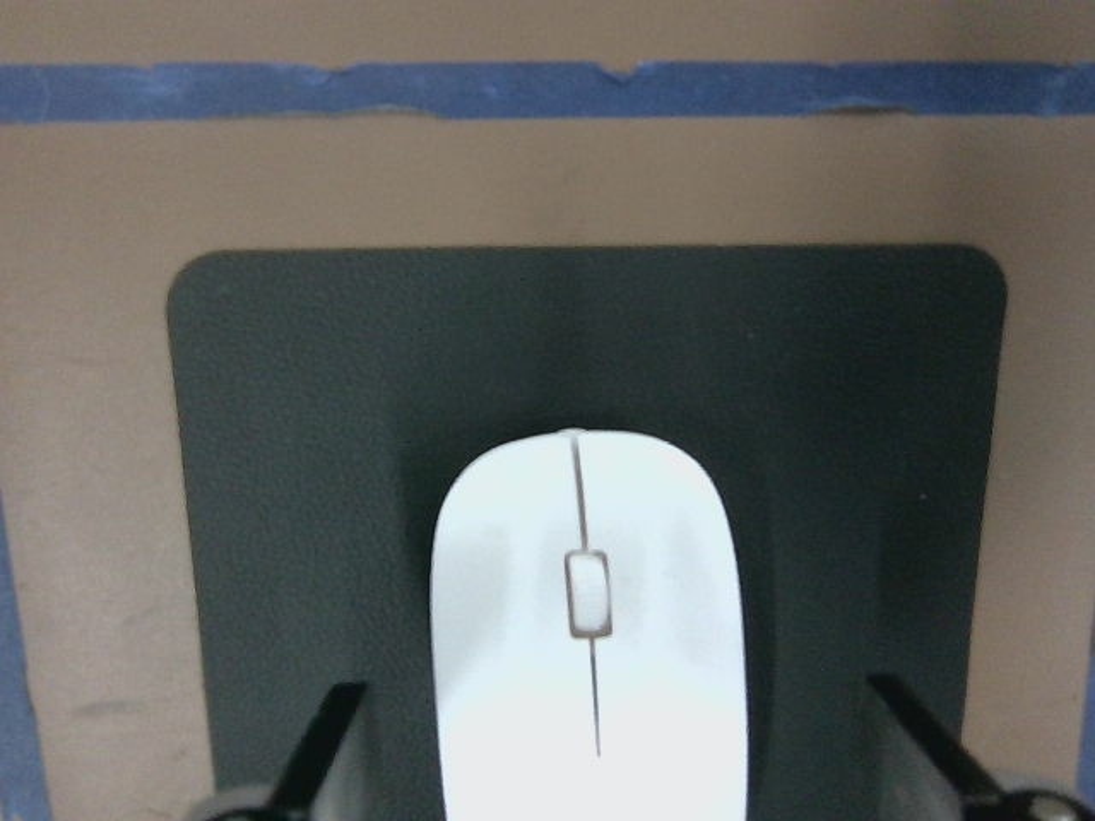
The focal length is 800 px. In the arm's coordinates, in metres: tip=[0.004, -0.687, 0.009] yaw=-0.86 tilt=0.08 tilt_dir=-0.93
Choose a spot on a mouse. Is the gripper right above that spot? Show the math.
Mouse: pixel (587, 637)
Spot straight below the gripper: (609, 696)
Gap right in the picture: about -0.005 m
Gap up in the picture: about 0.015 m
Picture right, in the arm's axes = (cos(yaw), sin(yaw)) = (cos(-0.86), sin(-0.86)) = (0.652, -0.758)
Picture up, in the arm's axes = (-sin(yaw), cos(yaw)) = (0.758, 0.652)
Move = gap right * picture right + gap up * picture up = -0.005 * (0.652, -0.758) + 0.015 * (0.758, 0.652) = (0.008, 0.014) m
Goal = tip + move = (0.004, -0.687) + (0.008, 0.014) = (0.012, -0.673) m
Distance to move = sqrt(0.008^2 + 0.014^2) = 0.016 m
Lined up (within 0.02 m)? 0.016 < 0.02, so yes
